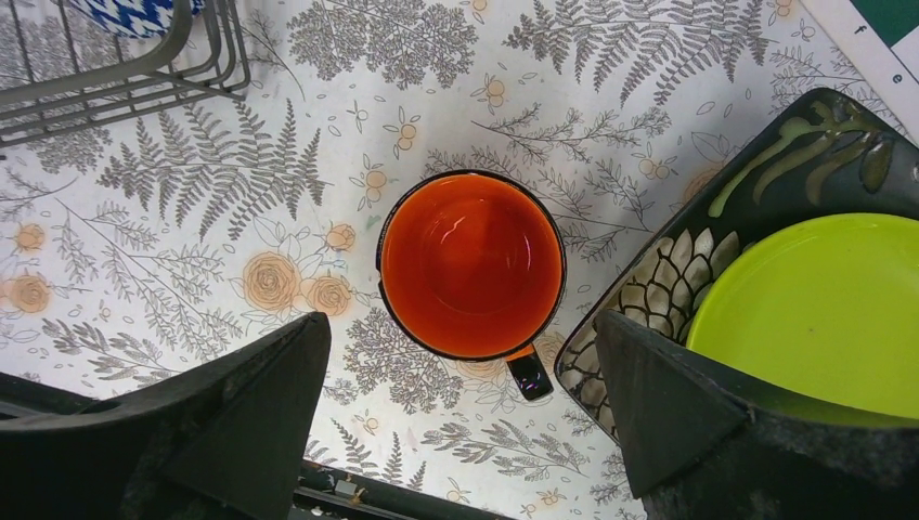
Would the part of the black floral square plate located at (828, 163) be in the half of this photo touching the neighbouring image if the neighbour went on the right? yes
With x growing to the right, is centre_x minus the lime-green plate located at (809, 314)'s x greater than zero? no
